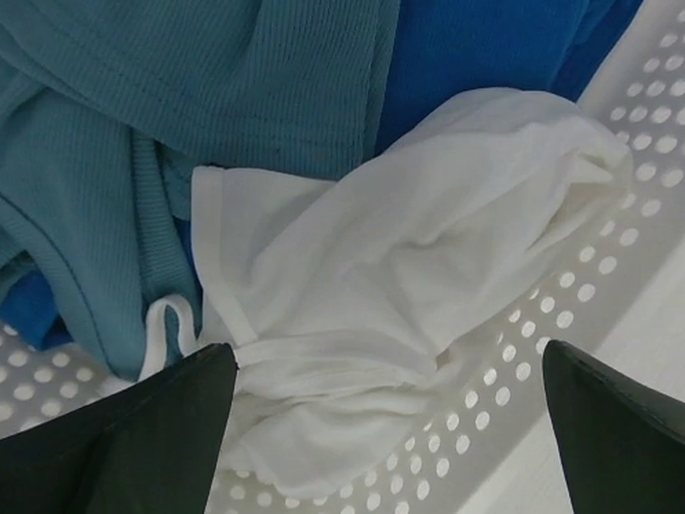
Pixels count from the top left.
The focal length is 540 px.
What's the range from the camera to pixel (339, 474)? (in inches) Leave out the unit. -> 8.1
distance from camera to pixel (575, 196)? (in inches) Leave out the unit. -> 7.1
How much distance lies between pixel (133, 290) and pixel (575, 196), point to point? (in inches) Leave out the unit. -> 6.1
